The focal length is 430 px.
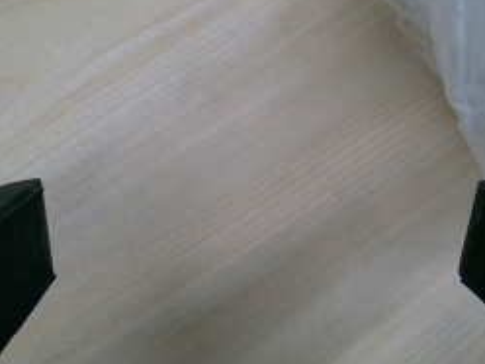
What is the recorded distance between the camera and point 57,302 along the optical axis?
0.418 feet

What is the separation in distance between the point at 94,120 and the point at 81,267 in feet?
0.160

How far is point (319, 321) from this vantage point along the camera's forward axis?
5.17 inches

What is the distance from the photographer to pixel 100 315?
127mm

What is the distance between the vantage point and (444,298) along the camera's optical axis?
0.136 meters

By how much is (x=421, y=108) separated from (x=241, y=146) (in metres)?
0.064

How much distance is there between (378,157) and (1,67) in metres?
0.133

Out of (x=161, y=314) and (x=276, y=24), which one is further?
(x=276, y=24)

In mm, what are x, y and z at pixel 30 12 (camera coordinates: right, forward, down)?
(-76, 149, -60)

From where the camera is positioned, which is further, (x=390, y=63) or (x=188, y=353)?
(x=390, y=63)

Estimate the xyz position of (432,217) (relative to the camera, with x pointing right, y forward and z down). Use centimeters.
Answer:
(6.2, 14.1, 1.2)

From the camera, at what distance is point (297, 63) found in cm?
15.1

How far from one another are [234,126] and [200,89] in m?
0.018

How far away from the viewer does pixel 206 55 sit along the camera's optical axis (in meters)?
0.150

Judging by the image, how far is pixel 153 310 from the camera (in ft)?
0.423

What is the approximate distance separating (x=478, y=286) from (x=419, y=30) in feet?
0.312

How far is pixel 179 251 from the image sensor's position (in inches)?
5.26

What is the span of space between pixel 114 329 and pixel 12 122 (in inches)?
3.02

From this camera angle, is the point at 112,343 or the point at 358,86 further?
the point at 358,86

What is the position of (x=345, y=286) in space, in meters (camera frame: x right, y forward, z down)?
(0.032, 0.134, 0.033)

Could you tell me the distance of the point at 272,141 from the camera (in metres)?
0.144
